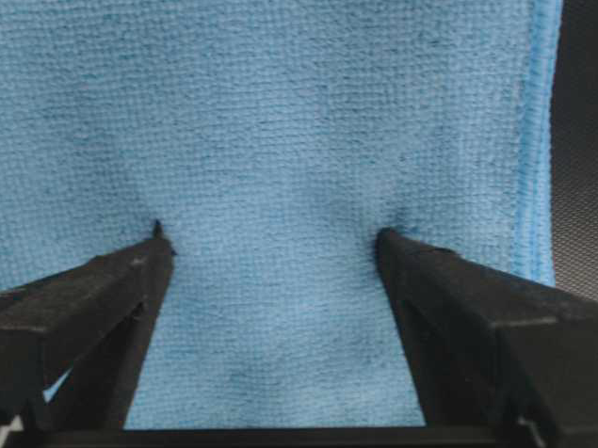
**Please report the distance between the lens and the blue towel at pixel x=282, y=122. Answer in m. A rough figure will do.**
0.13 metres.

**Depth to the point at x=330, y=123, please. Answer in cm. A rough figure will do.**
13 centimetres.

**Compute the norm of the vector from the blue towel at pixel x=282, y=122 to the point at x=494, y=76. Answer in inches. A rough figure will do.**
2 inches.

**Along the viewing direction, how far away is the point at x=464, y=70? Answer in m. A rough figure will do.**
0.13 metres.

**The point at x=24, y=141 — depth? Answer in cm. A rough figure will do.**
13 centimetres.

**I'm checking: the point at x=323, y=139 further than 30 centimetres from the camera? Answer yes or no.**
No.

